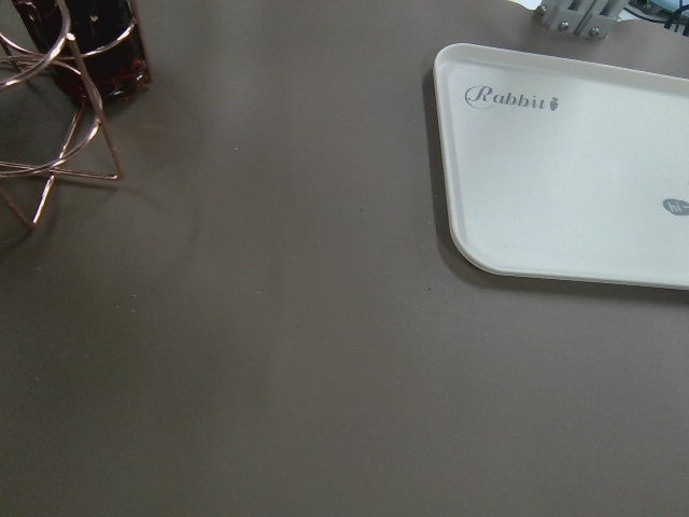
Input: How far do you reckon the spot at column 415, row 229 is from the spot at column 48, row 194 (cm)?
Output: Roughly 24.3 centimeters.
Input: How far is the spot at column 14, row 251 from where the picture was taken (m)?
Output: Roughly 0.301 meters.
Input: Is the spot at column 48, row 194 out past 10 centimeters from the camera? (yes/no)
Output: Yes.
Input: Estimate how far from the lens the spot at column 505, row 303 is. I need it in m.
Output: Roughly 0.339 meters.
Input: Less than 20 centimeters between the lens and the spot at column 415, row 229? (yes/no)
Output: No.
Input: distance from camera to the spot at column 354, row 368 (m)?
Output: Roughly 0.303 meters.
